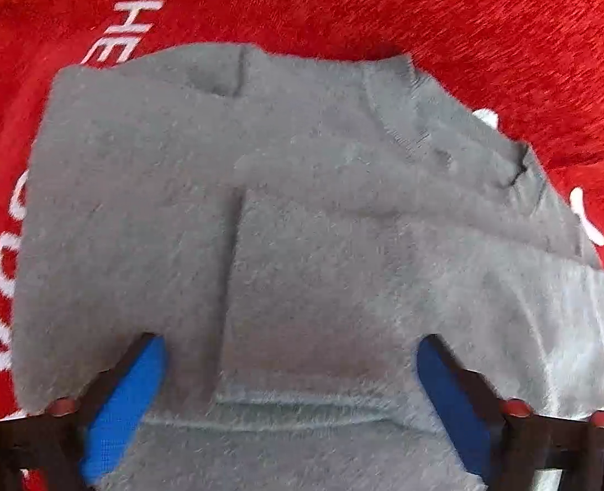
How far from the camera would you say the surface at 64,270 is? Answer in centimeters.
approx. 10.9 cm
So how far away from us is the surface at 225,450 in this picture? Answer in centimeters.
approx. 11.8 cm
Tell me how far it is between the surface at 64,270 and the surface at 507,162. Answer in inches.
approx. 11.4 in
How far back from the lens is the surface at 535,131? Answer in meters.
approx. 0.223 m
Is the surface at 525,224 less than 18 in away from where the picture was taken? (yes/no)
yes
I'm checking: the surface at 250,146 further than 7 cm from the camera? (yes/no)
yes
